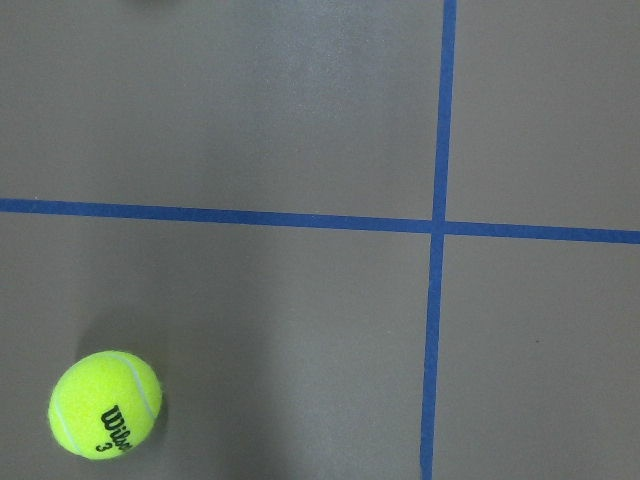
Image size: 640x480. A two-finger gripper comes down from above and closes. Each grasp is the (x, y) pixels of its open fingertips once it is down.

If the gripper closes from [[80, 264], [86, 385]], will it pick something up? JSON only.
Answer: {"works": false, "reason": "finger_hits_object"}

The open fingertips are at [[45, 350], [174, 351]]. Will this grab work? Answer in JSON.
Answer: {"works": false, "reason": "slips"}

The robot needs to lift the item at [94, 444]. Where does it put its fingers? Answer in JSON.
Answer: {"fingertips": [[68, 349], [154, 450]]}

